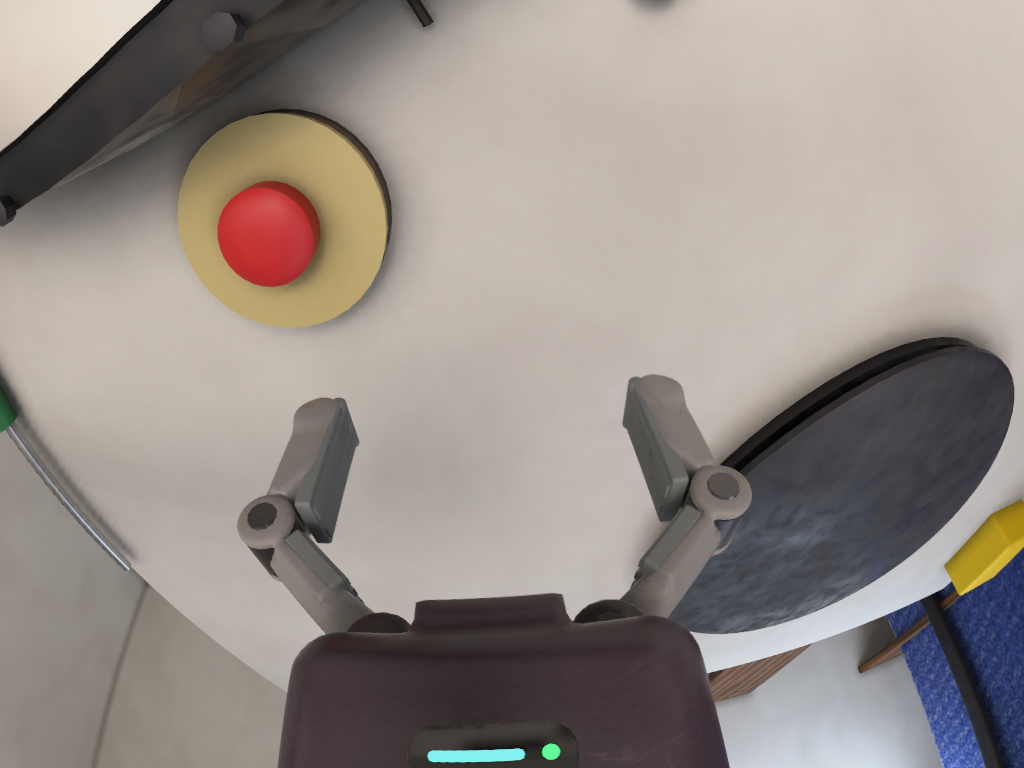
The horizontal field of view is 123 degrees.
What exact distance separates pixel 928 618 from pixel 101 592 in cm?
384.1

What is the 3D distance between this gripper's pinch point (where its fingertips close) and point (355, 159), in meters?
0.18

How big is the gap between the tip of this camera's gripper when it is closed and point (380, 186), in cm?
18.4

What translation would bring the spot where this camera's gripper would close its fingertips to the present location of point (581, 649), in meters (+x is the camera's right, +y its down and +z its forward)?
(0.015, 0.027, -0.067)

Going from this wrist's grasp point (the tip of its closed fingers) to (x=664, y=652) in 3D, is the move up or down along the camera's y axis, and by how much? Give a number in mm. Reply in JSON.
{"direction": "down", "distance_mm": 27}

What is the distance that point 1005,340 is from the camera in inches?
13.83

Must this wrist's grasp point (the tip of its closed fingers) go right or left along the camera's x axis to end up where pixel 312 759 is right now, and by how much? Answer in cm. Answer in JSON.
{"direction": "left", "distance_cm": 1.7}

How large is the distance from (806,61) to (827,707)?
243.8 cm

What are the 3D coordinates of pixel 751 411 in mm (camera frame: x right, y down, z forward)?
(211, 24, 384)

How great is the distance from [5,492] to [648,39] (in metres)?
2.56

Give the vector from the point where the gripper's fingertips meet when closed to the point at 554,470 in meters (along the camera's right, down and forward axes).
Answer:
(0.043, 0.070, 0.292)

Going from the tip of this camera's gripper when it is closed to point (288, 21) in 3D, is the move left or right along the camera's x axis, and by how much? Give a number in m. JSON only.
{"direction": "left", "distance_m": 0.087}

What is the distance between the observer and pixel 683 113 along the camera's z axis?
9.14 inches

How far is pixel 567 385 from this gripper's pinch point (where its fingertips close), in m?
0.24

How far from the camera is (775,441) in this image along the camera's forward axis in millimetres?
388

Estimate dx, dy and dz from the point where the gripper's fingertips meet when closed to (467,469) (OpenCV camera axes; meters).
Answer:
(-0.032, 0.067, 0.285)

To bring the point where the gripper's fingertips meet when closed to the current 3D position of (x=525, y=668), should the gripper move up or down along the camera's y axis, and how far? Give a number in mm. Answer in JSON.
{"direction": "down", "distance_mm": 28}

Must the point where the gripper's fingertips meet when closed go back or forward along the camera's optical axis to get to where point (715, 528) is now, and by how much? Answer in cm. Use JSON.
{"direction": "back", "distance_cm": 3.8}

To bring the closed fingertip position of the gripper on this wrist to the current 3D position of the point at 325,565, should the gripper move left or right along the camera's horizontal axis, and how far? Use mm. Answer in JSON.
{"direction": "left", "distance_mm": 27}

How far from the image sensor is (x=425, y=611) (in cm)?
6.1
